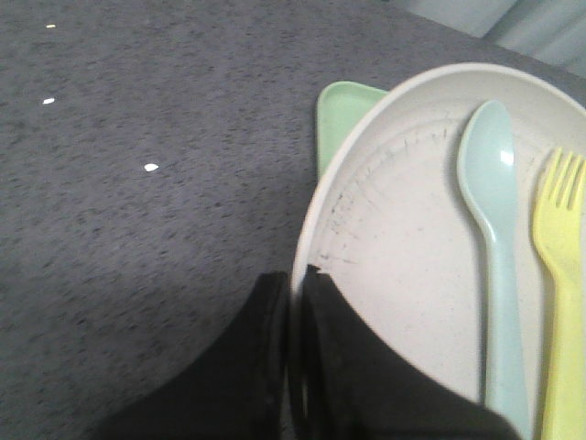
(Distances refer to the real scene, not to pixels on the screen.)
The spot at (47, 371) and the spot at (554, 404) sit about 22.4 cm from each other.
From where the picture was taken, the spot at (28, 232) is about 24.3 cm away.
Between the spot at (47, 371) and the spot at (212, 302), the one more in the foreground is the spot at (47, 371).
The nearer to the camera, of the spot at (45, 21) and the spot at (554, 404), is the spot at (554, 404).
